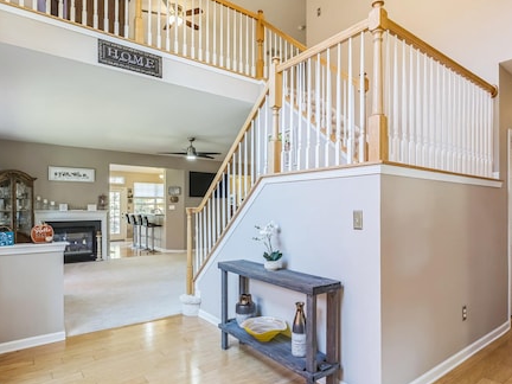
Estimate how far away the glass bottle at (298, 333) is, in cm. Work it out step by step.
Edges: (299, 301), (298, 357)
True size ≈ 37.8 cm
Size in the image = √((299 − 298)² + (357 − 301)²) = 56 px
Focal length ≈ 340 px
Depth = focal length × true size / size in the image = 340 × 37.8 / 56 = 229.5 cm
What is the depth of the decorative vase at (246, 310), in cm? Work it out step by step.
Edges: (242, 293), (241, 324)
True size ≈ 25.9 cm
Size in the image = √((242 − 241)² + (324 − 293)²) = 31 px
Depth = focal length × true size / size in the image = 340 × 25.9 / 31 = 284.1 cm
